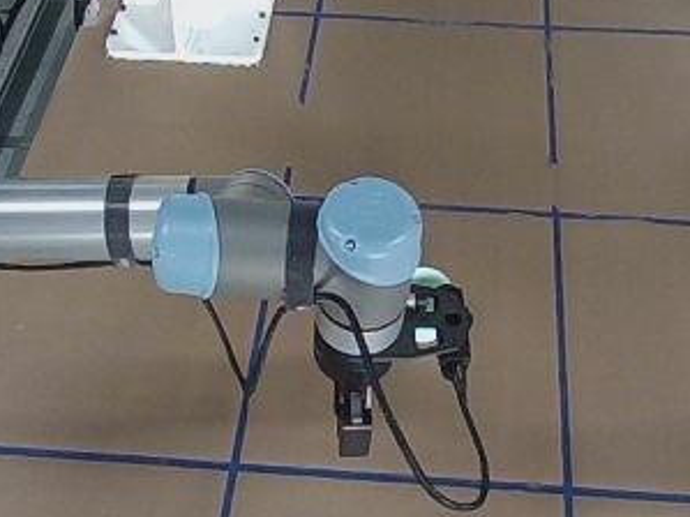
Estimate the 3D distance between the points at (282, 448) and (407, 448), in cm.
15.2
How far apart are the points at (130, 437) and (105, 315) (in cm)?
18.4
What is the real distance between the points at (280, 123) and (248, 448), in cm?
53.1
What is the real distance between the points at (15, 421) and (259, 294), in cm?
60.2
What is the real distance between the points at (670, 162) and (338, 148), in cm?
50.8
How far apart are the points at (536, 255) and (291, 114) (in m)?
0.450
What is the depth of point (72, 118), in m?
1.346
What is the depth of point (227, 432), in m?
1.047
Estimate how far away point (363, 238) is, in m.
0.594
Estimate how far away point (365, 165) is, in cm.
129.9
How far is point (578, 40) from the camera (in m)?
1.452
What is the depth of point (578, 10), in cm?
150.1
